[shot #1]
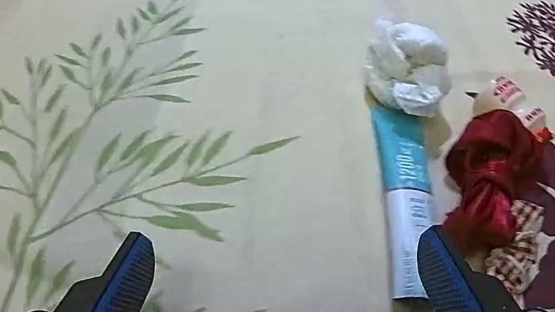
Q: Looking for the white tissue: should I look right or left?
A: Right.
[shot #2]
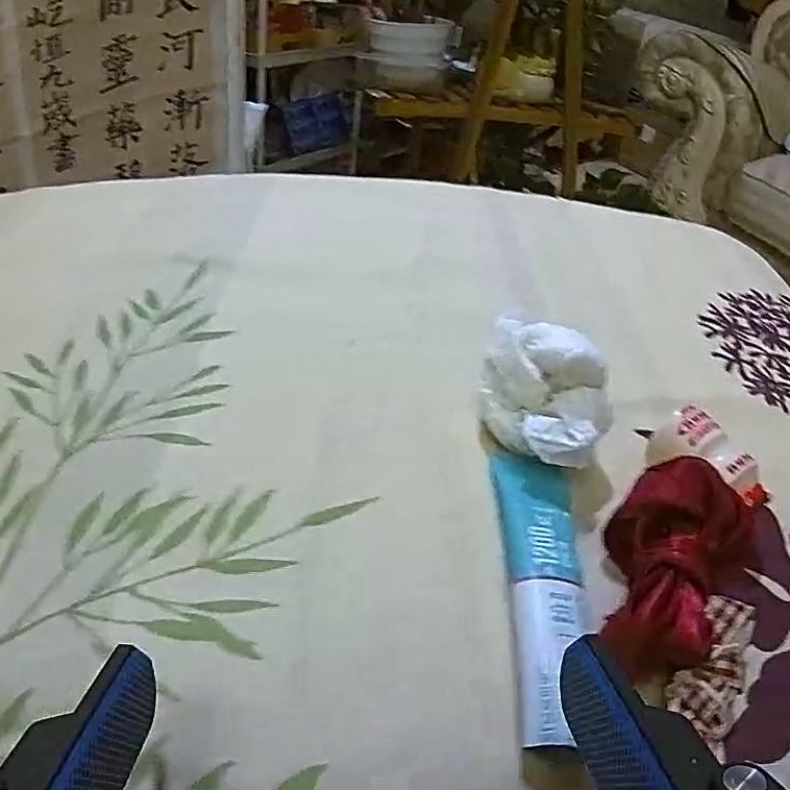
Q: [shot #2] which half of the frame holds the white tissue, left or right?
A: Right.
